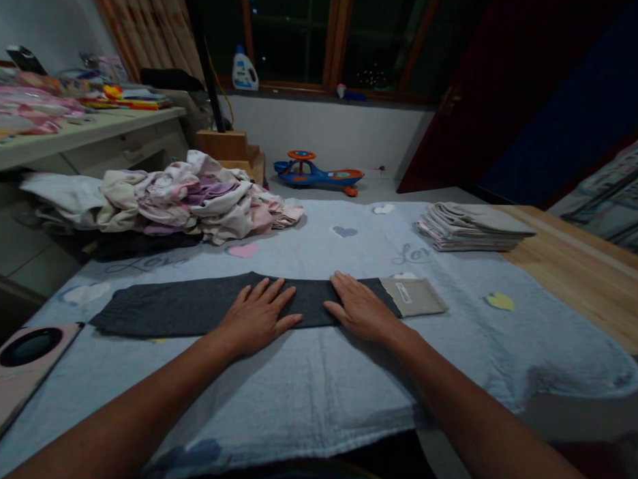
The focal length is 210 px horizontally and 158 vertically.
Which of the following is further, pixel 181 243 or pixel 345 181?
pixel 345 181

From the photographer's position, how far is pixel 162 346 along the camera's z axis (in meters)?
0.309

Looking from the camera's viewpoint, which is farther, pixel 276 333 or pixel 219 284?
pixel 219 284

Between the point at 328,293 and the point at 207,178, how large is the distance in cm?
49.7

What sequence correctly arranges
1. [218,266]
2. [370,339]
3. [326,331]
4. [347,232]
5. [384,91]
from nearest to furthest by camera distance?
[370,339] < [326,331] < [218,266] < [347,232] < [384,91]

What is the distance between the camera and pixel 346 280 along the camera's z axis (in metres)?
0.411

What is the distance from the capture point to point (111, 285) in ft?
1.284

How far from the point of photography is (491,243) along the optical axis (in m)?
0.520

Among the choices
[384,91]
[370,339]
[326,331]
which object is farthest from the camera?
[384,91]

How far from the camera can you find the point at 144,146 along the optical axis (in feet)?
2.377

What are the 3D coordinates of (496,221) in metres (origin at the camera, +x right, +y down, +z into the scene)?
(0.413, -0.055, 0.500)

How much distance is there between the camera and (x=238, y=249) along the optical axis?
19.99 inches

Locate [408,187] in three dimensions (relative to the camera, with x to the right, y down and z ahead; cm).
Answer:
(82.2, -63.1, 194.4)

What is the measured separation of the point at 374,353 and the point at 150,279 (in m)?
0.436

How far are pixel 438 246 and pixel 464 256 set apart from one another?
6.6cm

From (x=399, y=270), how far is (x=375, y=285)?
0.321ft

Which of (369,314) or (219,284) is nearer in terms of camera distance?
(369,314)

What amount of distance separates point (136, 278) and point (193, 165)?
32.9 cm

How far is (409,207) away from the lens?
2.411 ft

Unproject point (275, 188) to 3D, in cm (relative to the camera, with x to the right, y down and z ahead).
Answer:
(-45.2, -70.7, 215.9)

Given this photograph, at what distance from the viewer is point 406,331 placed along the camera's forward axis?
11.92 inches

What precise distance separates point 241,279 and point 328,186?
5.592 ft

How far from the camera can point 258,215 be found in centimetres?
53.3
